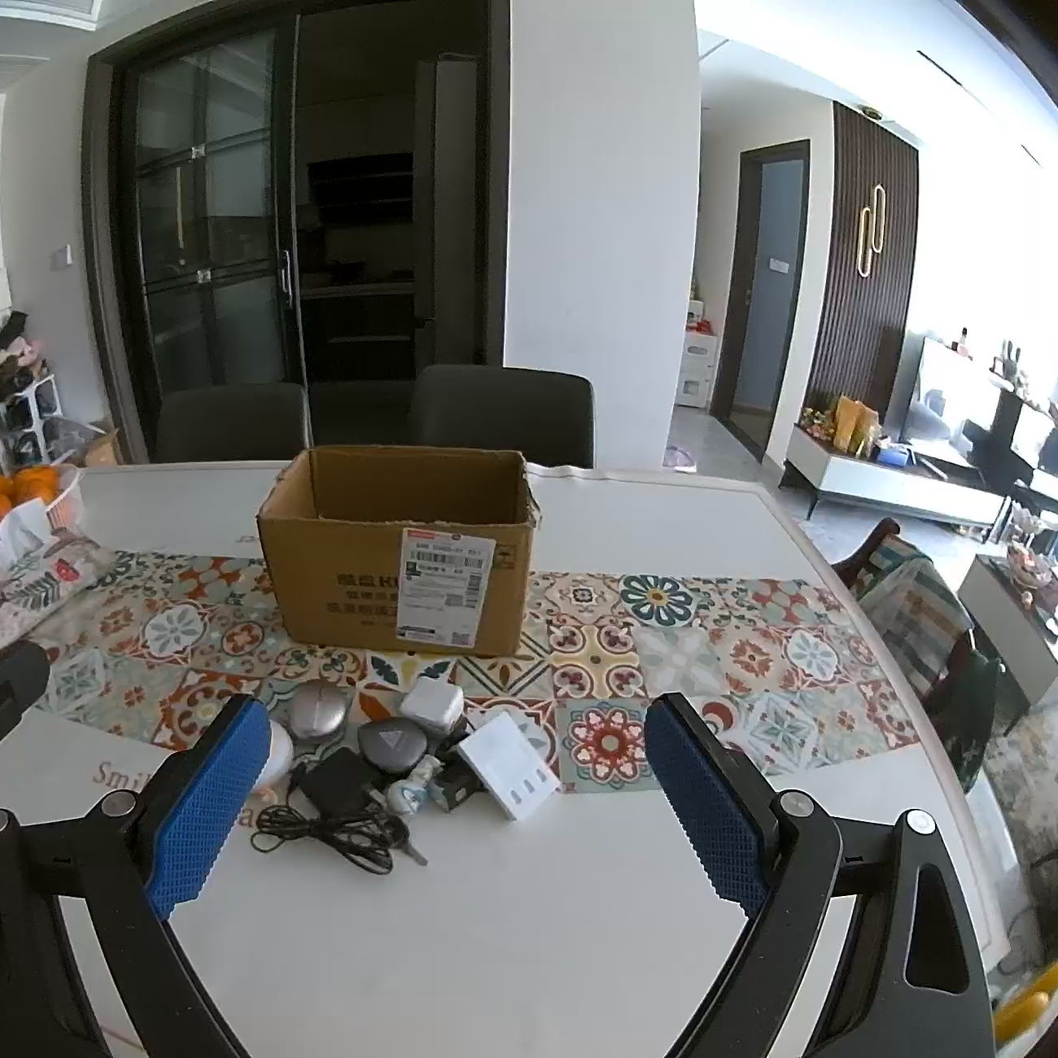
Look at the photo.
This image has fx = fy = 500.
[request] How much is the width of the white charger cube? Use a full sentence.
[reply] Width-wise, the white charger cube comes in at 4.9 cm.
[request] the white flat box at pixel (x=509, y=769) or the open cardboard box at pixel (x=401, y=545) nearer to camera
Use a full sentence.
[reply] Comparing how far the white flat box at pixel (x=509, y=769) and the open cardboard box at pixel (x=401, y=545) are from the camera, the nearer is the white flat box.
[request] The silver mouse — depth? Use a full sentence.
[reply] The distance from the camera to the silver mouse comes out to 40.3 cm.
